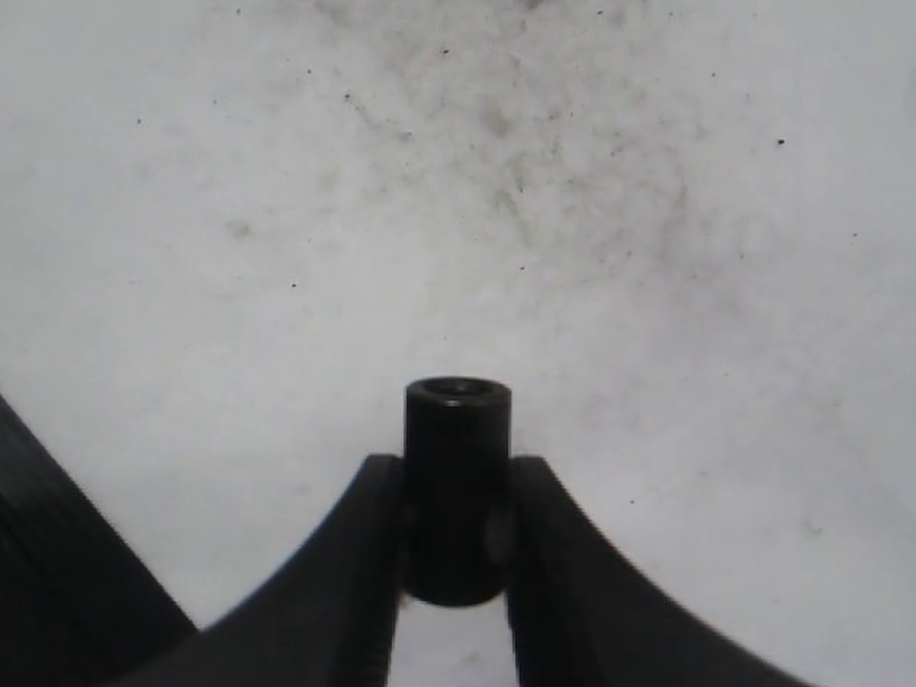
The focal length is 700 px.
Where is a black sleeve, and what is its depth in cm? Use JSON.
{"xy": [455, 431], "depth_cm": 10.6}
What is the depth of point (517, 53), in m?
0.353
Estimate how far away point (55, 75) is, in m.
0.314
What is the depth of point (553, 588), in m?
0.080
